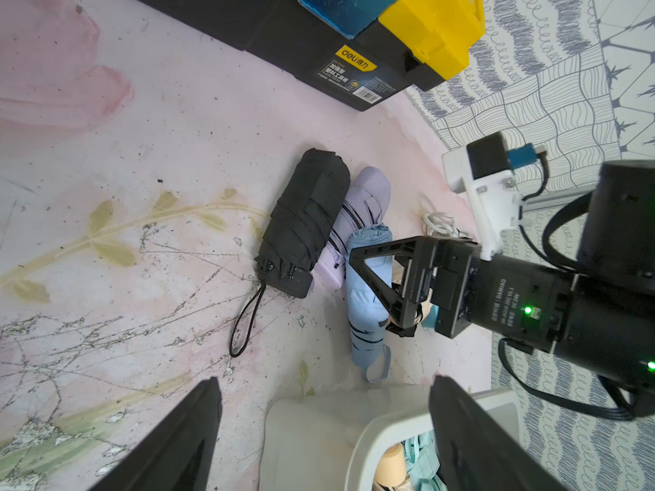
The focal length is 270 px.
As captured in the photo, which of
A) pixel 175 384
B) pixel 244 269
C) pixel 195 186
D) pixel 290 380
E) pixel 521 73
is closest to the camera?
pixel 175 384

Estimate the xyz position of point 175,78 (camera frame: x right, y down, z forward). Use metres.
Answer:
(-0.140, -0.145, 0.251)

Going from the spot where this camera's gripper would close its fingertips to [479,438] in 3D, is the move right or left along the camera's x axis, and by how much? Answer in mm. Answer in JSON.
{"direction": "right", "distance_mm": 39}

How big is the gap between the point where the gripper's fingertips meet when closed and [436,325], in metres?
0.14

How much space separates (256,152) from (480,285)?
24.7cm

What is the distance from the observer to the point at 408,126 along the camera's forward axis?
1.718 feet

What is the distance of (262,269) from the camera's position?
26.7cm

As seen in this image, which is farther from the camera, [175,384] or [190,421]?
[175,384]

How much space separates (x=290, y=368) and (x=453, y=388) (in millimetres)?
242

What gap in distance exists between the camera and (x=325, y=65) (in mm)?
316

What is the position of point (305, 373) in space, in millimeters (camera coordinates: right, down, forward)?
(-25, 135, 313)

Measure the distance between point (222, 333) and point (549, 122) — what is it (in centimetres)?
70.0

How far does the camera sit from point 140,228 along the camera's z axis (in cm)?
22.2

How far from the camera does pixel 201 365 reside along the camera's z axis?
0.792 feet

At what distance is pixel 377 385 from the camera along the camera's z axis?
39.2cm

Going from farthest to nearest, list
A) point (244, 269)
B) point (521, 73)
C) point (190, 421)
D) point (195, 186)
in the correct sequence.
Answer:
1. point (521, 73)
2. point (244, 269)
3. point (195, 186)
4. point (190, 421)

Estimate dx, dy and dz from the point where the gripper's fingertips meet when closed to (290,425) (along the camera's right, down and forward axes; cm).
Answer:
(-3.1, 9.4, 13.9)

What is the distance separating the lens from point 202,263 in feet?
0.82

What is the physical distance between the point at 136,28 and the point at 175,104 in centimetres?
6.2

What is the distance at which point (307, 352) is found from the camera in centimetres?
31.8

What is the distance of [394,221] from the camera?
45.8 centimetres

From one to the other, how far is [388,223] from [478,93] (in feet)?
1.07

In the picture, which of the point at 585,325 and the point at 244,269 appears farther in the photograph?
the point at 244,269

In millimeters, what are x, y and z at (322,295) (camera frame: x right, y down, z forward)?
(-7, 57, 342)

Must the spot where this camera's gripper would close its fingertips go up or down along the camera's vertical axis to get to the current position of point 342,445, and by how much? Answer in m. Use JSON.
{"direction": "down", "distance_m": 0.074}

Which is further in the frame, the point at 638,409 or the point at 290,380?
the point at 290,380

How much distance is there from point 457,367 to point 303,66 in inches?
21.92
